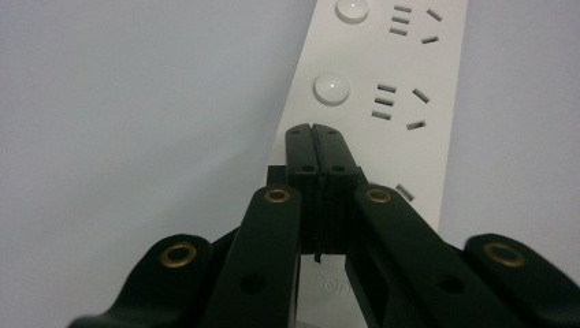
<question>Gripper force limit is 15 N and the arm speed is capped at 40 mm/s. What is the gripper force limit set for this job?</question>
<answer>15 N</answer>
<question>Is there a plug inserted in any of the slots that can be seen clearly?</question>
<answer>No, the slots that can be seen clearly are empty.</answer>
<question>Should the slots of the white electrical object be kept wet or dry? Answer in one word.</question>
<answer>Dry</answer>
<question>Range to the strip at 412,75?</question>
<answer>12.6 cm</answer>
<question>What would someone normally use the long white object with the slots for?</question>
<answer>It is used to plug in several electrical devices at once.</answer>
